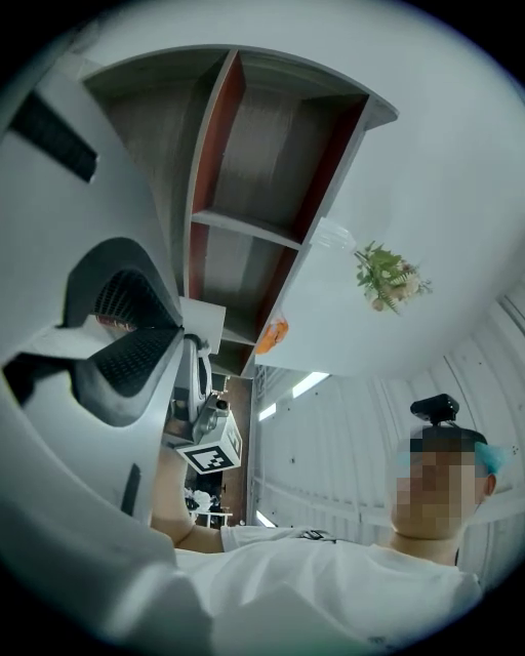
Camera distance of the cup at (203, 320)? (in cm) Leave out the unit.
20.3
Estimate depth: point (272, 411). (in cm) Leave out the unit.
396.3
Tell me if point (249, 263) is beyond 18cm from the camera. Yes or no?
yes
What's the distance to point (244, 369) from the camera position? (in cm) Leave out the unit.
63.3
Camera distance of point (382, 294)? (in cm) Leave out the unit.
30.3
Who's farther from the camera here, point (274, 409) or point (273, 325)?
point (274, 409)
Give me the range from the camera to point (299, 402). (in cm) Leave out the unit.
307.7
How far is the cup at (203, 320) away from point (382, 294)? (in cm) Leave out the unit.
38.2
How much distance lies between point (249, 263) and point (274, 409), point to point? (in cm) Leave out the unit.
423.7
